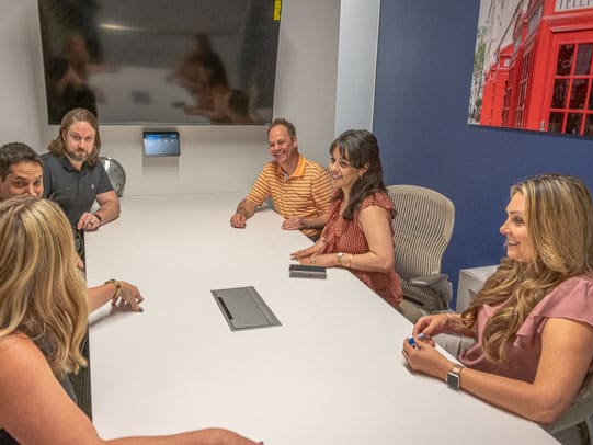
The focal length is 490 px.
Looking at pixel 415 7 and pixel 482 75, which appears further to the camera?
pixel 415 7

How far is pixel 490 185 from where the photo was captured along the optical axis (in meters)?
2.90

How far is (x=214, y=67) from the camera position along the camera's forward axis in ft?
10.8

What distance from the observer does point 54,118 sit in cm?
300

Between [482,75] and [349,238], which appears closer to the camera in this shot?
[349,238]

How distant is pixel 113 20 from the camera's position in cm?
294

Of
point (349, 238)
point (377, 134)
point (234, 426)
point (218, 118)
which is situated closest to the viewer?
point (234, 426)

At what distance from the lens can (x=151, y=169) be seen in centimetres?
338

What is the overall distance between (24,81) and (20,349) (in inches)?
106

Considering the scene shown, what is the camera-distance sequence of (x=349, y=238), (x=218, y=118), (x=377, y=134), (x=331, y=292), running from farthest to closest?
(x=377, y=134)
(x=218, y=118)
(x=349, y=238)
(x=331, y=292)

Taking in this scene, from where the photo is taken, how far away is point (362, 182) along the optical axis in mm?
2124

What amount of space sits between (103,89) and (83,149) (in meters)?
0.65

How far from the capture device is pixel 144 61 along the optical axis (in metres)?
3.10

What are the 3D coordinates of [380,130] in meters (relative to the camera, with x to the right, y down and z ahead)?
(0.68, -0.74, 4.00)

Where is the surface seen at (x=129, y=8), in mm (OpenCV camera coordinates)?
(-1019, -1310, 2938)

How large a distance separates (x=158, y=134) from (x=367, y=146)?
1749mm

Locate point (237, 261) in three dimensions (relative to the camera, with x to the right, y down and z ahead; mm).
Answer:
(-254, 166, 2080)

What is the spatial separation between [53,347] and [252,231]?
165cm

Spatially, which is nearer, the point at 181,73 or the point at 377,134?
the point at 181,73

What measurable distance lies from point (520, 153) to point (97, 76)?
254cm

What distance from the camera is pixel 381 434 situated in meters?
1.04

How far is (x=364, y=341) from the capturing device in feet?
4.68

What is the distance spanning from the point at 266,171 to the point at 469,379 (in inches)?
82.4
